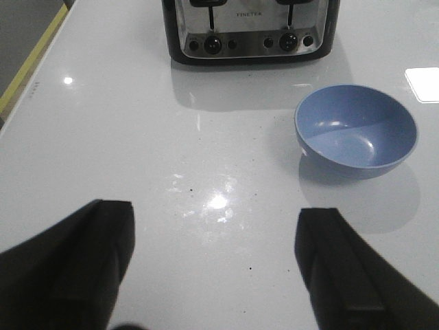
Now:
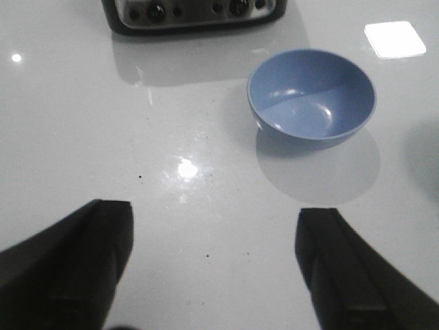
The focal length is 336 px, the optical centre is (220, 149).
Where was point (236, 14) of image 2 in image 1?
[286, 50]
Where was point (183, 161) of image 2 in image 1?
[230, 179]
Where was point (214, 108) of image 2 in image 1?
[260, 133]
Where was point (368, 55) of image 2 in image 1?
[411, 94]
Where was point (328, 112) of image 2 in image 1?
[371, 145]
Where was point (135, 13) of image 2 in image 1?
[194, 44]
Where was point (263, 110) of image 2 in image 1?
[307, 139]
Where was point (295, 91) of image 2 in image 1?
[339, 124]
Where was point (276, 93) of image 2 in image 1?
[321, 123]
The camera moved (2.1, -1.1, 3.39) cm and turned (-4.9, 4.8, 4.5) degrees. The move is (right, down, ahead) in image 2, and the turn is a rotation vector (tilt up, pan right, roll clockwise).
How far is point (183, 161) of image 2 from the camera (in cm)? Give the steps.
Match in image 1: (230, 179)
Lens distortion: small
With the camera's turn undone = (230, 179) rotated by (4.9, -4.8, -4.5) degrees = (203, 150)
Disparity in x = 203 - 183 = 20 px
Pixels from centre = 203 - 220 = -17 px
Depth = (focal length * move right - pixels from centre * move ahead) / disparity = (336 * 2.1 - (-17) * 3.39) / 20 = (705.6 - (-57.63)) / 20 = 763.23 / 20 = 38.2 cm
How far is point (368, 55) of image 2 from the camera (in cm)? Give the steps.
Match in image 1: (411, 94)
Lens distortion: small
With the camera's turn undone = (411, 94) rotated by (4.9, -4.8, -4.5) degrees = (373, 53)
Disparity in x = 373 - 368 = 5 px, too small to triangulate
Depth: about 46.8 cm
